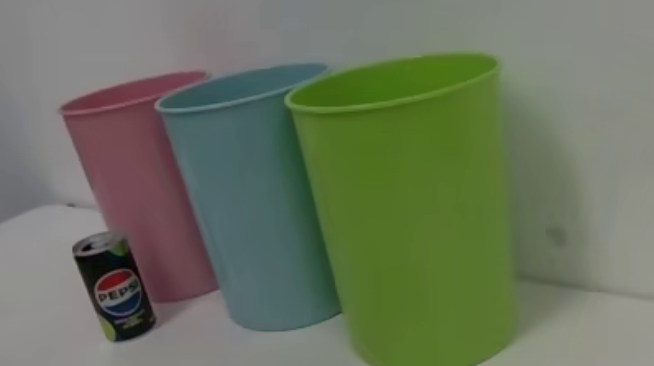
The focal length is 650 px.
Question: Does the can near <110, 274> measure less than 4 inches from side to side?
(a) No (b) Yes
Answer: (b)

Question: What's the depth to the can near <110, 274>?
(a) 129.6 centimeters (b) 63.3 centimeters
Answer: (b)

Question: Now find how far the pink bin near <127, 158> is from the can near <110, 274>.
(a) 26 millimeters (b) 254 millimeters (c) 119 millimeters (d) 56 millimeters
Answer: (c)

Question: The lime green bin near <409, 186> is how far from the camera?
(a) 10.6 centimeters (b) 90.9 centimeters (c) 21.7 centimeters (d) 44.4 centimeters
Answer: (d)

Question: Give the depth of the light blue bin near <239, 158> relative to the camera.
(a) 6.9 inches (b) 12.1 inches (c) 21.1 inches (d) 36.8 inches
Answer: (c)

